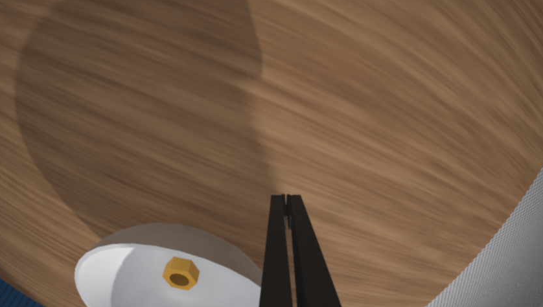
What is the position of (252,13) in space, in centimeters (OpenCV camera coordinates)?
(-1.0, -7.6, 13.7)

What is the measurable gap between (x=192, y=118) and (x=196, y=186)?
0.048m

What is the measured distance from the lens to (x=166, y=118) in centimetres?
16.2

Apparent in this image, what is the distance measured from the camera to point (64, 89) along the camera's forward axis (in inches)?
5.89

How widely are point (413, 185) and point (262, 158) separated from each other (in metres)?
0.114

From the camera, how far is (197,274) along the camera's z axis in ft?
0.683

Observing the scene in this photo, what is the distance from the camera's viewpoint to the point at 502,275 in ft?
5.075

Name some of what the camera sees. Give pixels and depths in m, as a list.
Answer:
- nut [182,269]: 0.197 m
- bowl [146,268]: 0.212 m

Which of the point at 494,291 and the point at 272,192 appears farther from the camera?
the point at 494,291

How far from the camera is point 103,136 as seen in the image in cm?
16.5

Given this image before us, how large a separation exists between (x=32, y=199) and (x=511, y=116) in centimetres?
41.9

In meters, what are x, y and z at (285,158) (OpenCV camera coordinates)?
(0.009, 0.003, 0.175)

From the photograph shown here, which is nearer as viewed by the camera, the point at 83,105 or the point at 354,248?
the point at 83,105

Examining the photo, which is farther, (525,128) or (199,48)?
(525,128)

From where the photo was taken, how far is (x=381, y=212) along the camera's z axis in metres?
0.197

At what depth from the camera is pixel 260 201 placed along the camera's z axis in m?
0.189

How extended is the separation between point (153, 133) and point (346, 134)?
121mm

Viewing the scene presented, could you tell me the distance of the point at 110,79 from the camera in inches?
5.88
